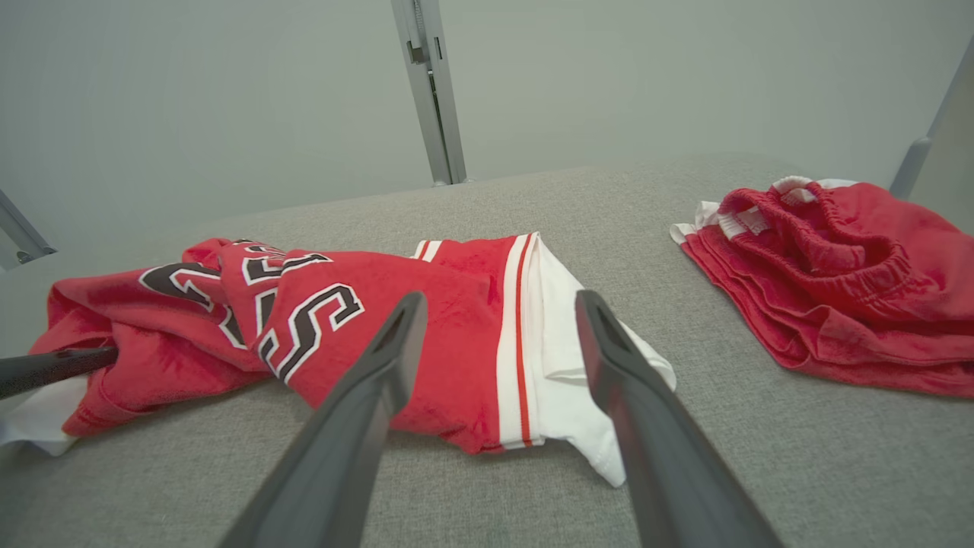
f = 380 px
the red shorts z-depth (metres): 0.182
